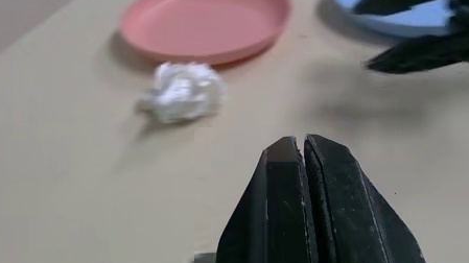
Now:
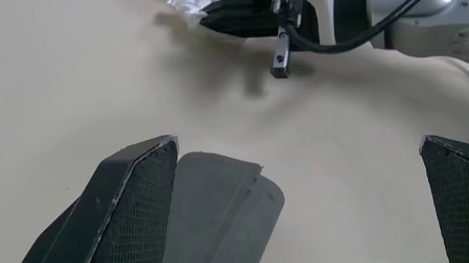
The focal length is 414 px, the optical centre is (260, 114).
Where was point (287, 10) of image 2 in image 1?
moved
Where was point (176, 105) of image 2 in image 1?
[180, 199]
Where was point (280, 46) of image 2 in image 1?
moved
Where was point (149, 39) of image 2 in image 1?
[137, 128]
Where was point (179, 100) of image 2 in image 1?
[182, 193]
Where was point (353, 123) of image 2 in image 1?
hidden
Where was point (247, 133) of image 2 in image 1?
hidden
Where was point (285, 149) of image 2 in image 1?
hidden
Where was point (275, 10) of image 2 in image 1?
moved
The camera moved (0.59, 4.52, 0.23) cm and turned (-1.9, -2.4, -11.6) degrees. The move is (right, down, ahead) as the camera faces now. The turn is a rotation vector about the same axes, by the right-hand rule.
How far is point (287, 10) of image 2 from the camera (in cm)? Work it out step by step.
In image 1: it moved, so can't triangulate
Depth by eye: about 24.2 cm
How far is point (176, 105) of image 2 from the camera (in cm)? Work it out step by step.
In image 1: (180, 199)
Lens distortion: small
Without the rotation = (180, 199) rotated by (1.9, 2.4, 11.6) degrees = (184, 168)
Parallax in y = 168 - 105 = 63 px
Pixels from centre = 168 - 114 = 54 px
Depth = (focal length * move down - pixels from centre * move ahead) / parallax = (414 * 4.52 - 54 * 0.23) / 63 = (1871.28 - 12.42) / 63 = 1858.86 / 63 = 29.5 cm
